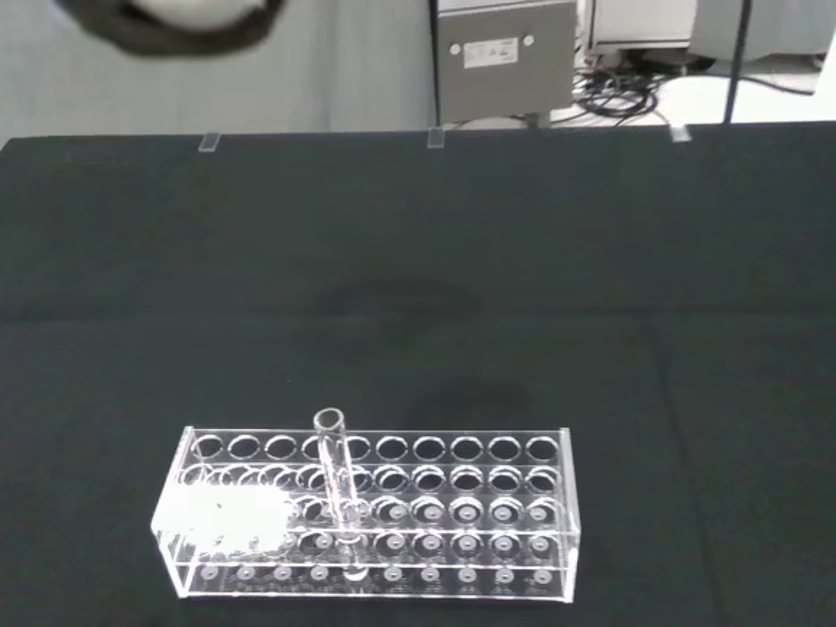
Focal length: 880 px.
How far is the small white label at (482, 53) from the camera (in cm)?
214.4
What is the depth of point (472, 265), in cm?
82.2
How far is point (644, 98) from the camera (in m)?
2.571
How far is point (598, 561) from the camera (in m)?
0.575
